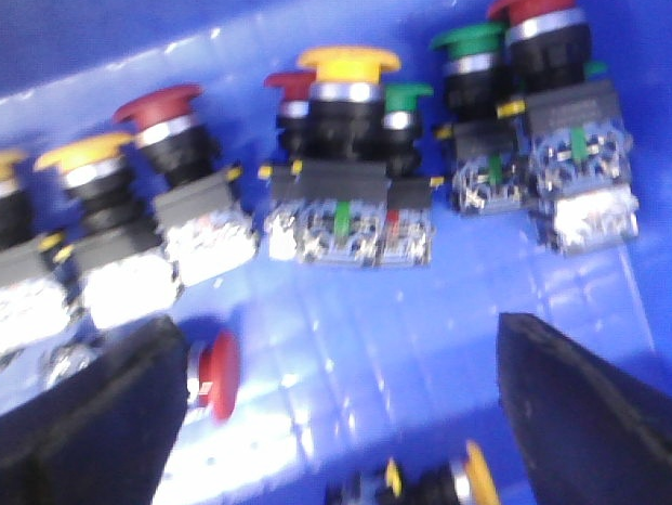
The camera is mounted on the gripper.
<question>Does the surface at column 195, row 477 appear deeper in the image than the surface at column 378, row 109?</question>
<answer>Yes</answer>
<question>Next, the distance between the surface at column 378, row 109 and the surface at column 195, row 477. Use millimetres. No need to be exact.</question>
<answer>193</answer>
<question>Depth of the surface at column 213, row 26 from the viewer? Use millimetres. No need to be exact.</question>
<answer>241</answer>
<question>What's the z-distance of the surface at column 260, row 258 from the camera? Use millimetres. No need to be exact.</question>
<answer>260</answer>
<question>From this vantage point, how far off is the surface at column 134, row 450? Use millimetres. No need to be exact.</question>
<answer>89</answer>
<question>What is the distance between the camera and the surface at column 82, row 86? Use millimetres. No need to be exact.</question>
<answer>238</answer>
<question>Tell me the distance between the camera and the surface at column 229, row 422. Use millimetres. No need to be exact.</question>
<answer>262</answer>
